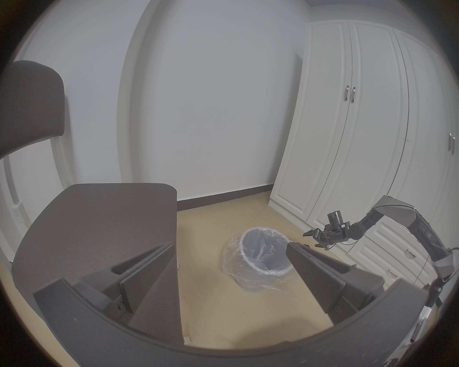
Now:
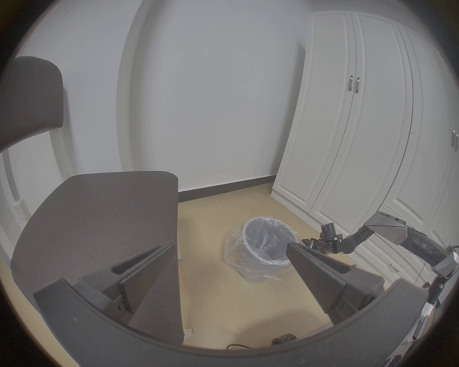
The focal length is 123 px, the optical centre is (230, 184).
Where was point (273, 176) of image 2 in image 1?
[271, 185]
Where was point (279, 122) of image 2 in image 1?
[276, 132]
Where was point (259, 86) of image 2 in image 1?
[257, 97]
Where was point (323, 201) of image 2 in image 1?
[320, 209]
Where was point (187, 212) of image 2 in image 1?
[185, 221]
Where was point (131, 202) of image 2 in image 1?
[131, 215]
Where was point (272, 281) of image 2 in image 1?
[270, 290]
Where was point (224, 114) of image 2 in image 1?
[222, 124]
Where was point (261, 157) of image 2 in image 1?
[258, 166]
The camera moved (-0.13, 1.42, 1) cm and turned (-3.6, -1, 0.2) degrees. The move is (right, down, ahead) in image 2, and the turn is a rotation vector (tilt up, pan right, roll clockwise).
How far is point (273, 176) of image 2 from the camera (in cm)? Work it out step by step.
Same point in image 1: (271, 185)
Lens distortion: small
With the camera's turn undone = (271, 185) rotated by (3.6, 1, -0.2) degrees = (273, 177)
Parallax in y = 177 − 176 = 1 px, too small to triangulate
Depth ≈ 143.9 cm
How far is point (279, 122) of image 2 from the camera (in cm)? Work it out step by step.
Same point in image 1: (276, 132)
Lens distortion: too large to triangulate
Depth ≈ 106.7 cm
